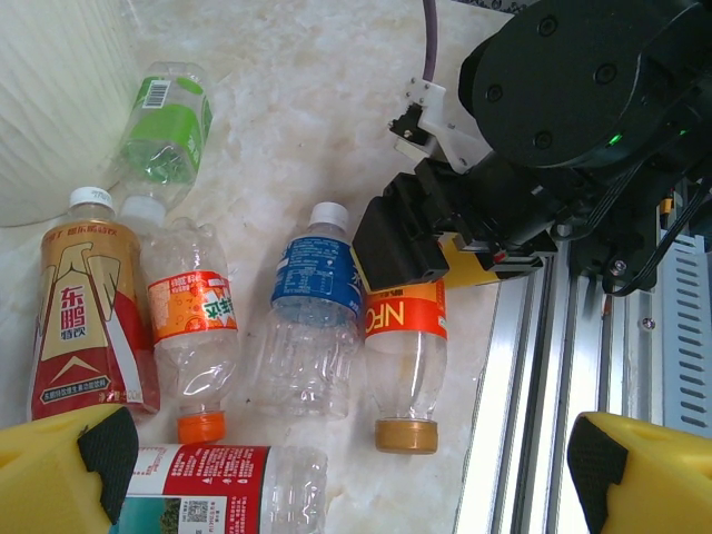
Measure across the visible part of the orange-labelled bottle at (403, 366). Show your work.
Real span: about 5.4 cm
Opposite edges: (366, 366), (445, 366)
Span in the image = 445 - 366 = 79 px
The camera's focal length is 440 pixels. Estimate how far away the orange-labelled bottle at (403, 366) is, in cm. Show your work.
Distance from the camera = focal length * real span / span in the image = 440 * 5.4 / 79 = 30.1 cm
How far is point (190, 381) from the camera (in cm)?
28.0
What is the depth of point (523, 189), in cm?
23.4
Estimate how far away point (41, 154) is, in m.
0.32
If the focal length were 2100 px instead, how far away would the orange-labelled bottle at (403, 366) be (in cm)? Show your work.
Distance from the camera = focal length * real span / span in the image = 2100 * 5.4 / 79 = 143.5 cm
